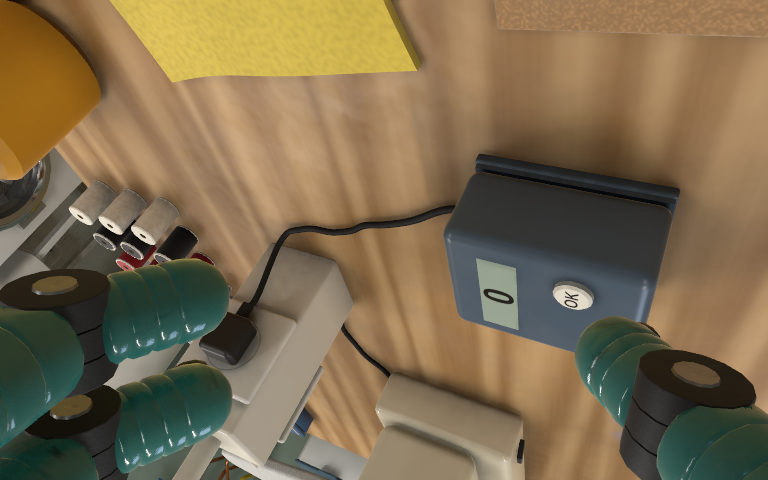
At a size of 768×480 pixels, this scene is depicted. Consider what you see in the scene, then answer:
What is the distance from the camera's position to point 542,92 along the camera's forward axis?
32.6 centimetres

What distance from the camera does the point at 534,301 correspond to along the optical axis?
0.359 meters

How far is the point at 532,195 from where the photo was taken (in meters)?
0.352

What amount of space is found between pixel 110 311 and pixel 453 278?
29.8cm

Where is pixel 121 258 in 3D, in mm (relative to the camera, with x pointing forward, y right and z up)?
(749, -329, -23)

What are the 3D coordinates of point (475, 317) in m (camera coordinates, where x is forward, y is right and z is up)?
(0.407, 0.062, -0.053)

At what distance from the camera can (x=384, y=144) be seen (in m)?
0.419

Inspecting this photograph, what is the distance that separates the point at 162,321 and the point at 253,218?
1.654ft

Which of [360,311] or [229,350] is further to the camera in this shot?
[360,311]

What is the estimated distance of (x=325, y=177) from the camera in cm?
48.4

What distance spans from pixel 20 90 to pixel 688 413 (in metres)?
0.503

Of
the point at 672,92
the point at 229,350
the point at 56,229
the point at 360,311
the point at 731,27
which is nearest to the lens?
the point at 731,27

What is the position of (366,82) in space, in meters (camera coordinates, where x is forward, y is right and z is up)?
(0.379, -0.011, 0.100)

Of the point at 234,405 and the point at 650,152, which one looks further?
the point at 234,405

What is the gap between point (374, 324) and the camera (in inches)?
26.34

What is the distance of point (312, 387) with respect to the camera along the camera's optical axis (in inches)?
23.50

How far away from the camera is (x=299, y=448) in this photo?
9.455 feet

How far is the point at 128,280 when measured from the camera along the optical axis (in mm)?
102

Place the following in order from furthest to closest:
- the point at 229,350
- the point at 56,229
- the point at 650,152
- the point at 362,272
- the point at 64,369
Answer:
the point at 56,229 > the point at 362,272 > the point at 229,350 > the point at 650,152 > the point at 64,369

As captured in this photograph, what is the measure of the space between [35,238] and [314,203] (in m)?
2.871

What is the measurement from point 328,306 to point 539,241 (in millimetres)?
305

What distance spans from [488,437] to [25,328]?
643 millimetres
